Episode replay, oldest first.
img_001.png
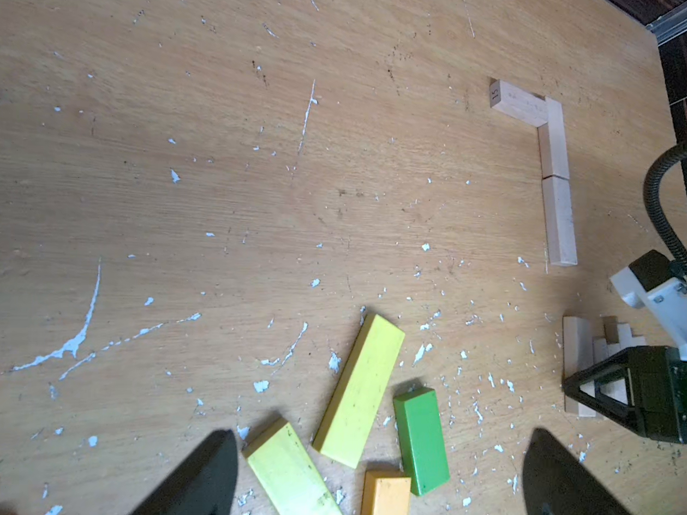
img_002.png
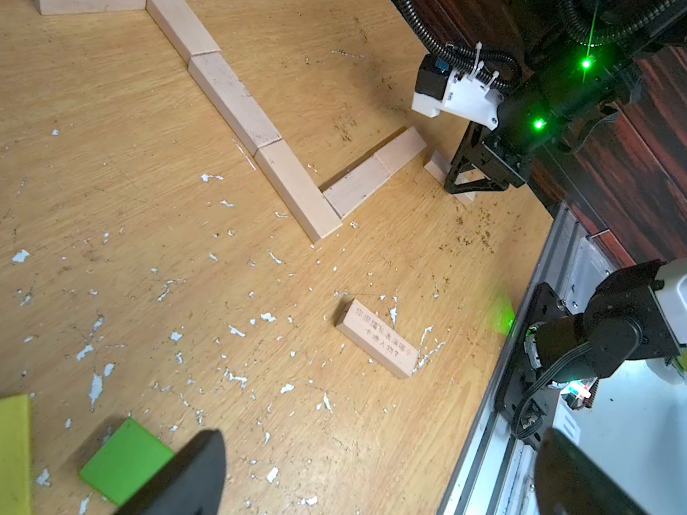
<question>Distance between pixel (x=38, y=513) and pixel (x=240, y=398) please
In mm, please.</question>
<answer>102</answer>
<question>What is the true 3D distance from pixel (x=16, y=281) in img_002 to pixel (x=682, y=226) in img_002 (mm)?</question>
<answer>777</answer>
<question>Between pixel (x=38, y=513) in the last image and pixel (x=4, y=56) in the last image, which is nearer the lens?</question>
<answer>pixel (x=38, y=513) in the last image</answer>
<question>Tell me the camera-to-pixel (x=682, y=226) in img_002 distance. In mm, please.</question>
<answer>531</answer>
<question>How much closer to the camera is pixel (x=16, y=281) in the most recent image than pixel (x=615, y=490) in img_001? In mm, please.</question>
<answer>155</answer>
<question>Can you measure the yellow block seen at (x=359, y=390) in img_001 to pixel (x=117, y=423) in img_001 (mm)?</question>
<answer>136</answer>
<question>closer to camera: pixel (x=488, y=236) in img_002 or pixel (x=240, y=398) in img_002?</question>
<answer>pixel (x=240, y=398) in img_002</answer>
